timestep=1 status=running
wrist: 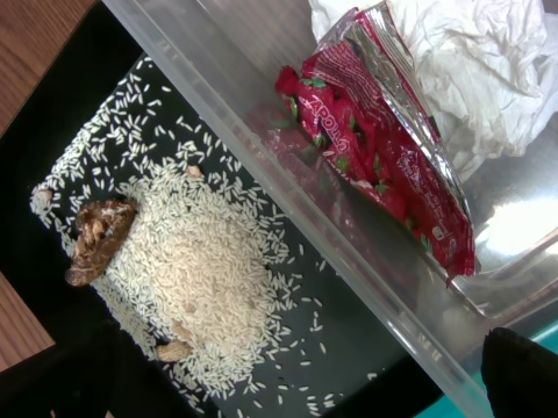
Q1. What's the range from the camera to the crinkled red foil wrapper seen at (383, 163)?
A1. Approx. 6.4 in

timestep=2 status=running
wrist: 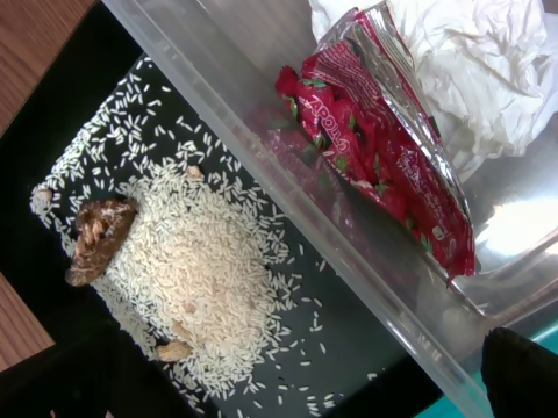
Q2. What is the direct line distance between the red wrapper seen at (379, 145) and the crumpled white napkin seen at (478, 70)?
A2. Approx. 2.1 in

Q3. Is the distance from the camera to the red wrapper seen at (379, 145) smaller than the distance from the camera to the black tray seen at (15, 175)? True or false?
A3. True

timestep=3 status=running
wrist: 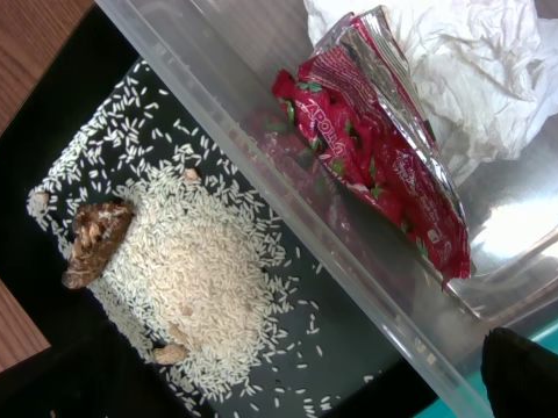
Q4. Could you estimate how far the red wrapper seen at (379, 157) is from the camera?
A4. Approx. 6.5 in

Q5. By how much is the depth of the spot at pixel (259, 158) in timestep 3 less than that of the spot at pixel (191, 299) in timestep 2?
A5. 4.9 in

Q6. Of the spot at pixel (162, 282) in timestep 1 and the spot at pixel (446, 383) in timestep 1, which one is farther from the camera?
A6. The spot at pixel (162, 282) in timestep 1

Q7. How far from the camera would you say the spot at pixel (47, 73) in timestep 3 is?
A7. Approx. 8.8 in

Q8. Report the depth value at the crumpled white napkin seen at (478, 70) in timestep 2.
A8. Approx. 6.2 in

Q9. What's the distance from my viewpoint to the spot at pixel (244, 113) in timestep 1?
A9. Approx. 5.8 in

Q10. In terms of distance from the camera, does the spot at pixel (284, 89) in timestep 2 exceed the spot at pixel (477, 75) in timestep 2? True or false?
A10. True

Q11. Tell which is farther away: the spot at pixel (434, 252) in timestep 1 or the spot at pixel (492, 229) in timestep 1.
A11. The spot at pixel (492, 229) in timestep 1

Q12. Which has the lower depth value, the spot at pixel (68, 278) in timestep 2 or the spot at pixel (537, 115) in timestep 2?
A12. The spot at pixel (537, 115) in timestep 2

